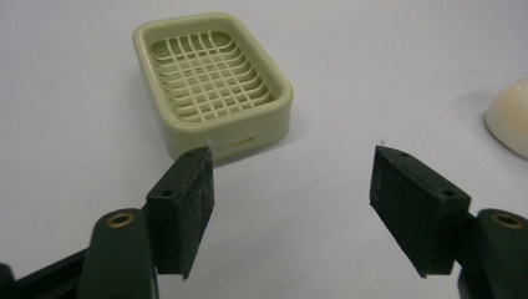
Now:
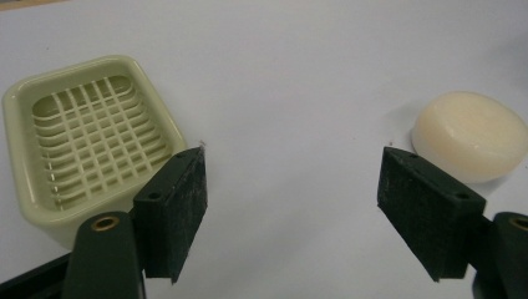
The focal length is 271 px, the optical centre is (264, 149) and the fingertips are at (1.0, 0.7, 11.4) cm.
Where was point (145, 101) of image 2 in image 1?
[246, 54]
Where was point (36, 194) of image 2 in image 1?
[170, 108]
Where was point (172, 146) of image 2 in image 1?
[278, 91]
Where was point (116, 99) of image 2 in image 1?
[217, 50]
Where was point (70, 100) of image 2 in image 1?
[179, 46]
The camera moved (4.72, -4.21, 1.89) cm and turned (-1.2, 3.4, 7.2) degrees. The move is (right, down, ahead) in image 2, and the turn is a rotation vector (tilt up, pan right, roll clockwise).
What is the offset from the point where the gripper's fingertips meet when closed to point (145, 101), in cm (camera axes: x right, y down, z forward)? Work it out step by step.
Same point in image 1: (246, 54)
Lens distortion: small
With the camera's turn undone = (246, 54) rotated by (1.2, -3.4, -7.2) degrees = (217, 51)
Disparity in x = 217 - 145 = 72 px
Pixels from centre = 217 - 264 = -47 px
Depth = (focal length * move right - pixels from centre * move ahead) / disparity = (271 * 4.72 - (-47) * 1.89) / 72 = (1279.12 - (-88.83)) / 72 = 1367.95 / 72 = 19.0 cm
Right of the camera = (x - centre x) * depth / focal length = (145 - 264) * 19.0 / 271 = -8.3 cm
Down from the camera = (y - centre y) * depth / focal length = (101 - 149) * 19.0 / 271 = -3.4 cm
From the fingertips = (right, down, depth) - fingertips = (-8.3, -3.4, 19.0) - (1.0, 0.7, 11.4) = (-9.3, -4.1, 7.6) cm
Is that point where the fingertips would close? no
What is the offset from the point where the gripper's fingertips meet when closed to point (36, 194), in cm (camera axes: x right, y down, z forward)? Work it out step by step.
Same point in image 1: (170, 108)
Lens distortion: small
With the camera's turn undone = (170, 108) rotated by (1.2, -3.4, -7.2) degrees = (146, 115)
Disparity in x = 146 - 36 = 110 px
Pixels from centre = 146 - 264 = -118 px
Depth = (focal length * move right - pixels from centre * move ahead) / disparity = (271 * 4.72 - (-118) * 1.89) / 110 = (1279.12 - (-223.02)) / 110 = 1502.14 / 110 = 13.7 cm
Right of the camera = (x - centre x) * depth / focal length = (36 - 264) * 13.7 / 271 = -11.5 cm
Down from the camera = (y - centre y) * depth / focal length = (194 - 149) * 13.7 / 271 = 2.3 cm
From the fingertips = (right, down, depth) - fingertips = (-11.5, 2.3, 13.7) - (1.0, 0.7, 11.4) = (-12.5, 1.6, 2.3) cm
Is that point where the fingertips would close? no
